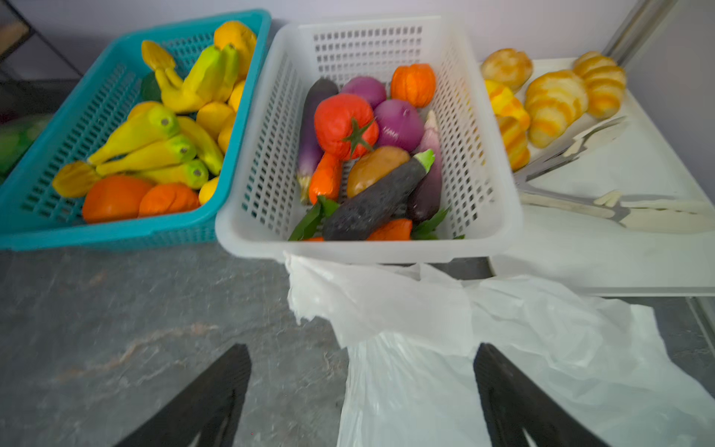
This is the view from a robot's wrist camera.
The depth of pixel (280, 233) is 0.295 meters.
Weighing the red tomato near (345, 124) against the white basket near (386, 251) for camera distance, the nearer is the white basket.
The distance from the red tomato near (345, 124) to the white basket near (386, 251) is 0.152 meters.
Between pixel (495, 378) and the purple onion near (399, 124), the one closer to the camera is pixel (495, 378).
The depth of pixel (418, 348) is 0.236 meters.
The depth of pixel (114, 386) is 0.264 meters.
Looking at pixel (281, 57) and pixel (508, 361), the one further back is pixel (281, 57).
